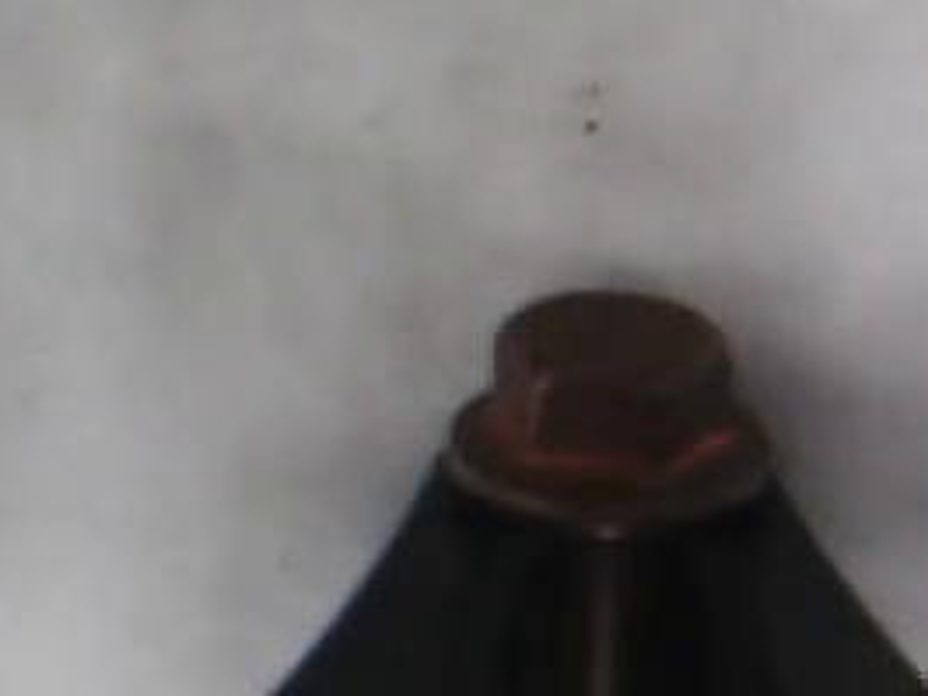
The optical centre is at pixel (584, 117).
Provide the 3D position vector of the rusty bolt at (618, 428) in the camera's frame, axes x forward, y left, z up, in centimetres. (10.5, -0.2, -1.9)
